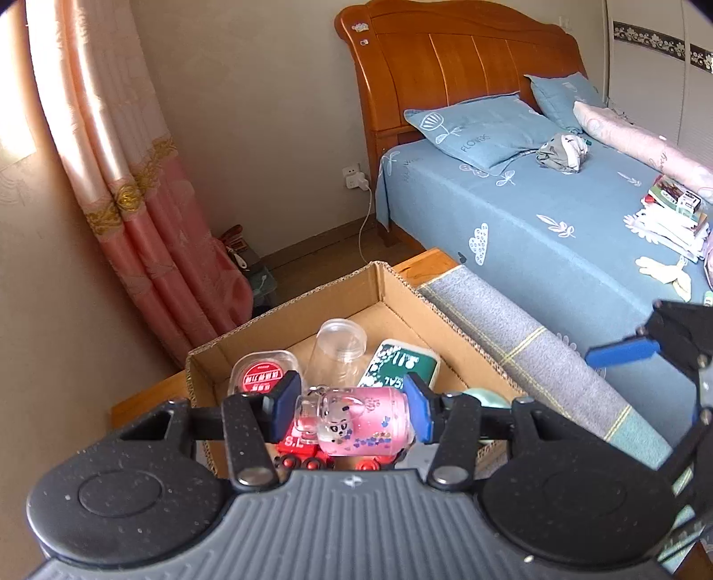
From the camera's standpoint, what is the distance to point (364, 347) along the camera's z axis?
1.138 ft

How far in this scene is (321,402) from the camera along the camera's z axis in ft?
0.446

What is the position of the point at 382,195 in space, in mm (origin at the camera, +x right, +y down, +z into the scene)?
(117, -412, 1276)

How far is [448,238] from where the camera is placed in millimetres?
1019

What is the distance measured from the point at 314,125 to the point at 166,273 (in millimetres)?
909

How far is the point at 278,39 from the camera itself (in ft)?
2.993

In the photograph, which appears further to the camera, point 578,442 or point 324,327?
point 324,327

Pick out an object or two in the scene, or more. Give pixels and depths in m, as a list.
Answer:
- pink bottle charm (357, 422): 0.134 m
- bed (557, 214): 0.737 m
- cardboard box (401, 286): 0.366 m

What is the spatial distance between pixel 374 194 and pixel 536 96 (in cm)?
104.4

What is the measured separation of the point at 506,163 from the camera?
98.6 centimetres

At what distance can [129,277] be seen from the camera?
0.528 m

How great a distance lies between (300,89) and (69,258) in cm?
103.0

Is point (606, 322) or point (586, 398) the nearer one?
point (586, 398)

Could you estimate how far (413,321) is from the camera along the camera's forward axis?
1.231 ft

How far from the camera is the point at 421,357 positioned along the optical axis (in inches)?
11.73

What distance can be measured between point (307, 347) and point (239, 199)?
3.367 ft

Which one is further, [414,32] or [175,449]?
[414,32]

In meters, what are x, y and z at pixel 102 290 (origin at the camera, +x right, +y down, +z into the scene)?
(-0.472, -0.016, 0.499)
